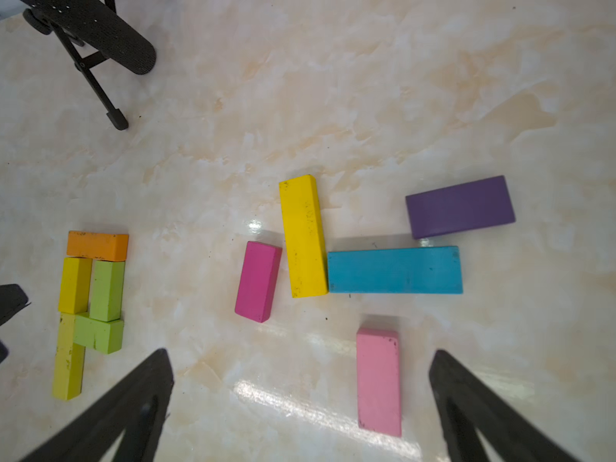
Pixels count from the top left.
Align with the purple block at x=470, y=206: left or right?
I'm going with right.
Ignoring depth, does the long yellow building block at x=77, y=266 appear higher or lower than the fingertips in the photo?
In the photo, the long yellow building block at x=77, y=266 appears higher than the fingertips.
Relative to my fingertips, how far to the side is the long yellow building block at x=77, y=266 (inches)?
10.6 in to the left or so.
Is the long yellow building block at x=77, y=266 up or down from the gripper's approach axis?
It's down.
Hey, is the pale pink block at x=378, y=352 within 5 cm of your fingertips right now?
No
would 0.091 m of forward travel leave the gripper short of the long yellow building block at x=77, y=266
Yes
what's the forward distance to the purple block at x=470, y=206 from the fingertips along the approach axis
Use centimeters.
About 9.7 cm.
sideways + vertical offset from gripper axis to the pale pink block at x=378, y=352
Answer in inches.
It's 2.0 in to the right and 2.7 in down.
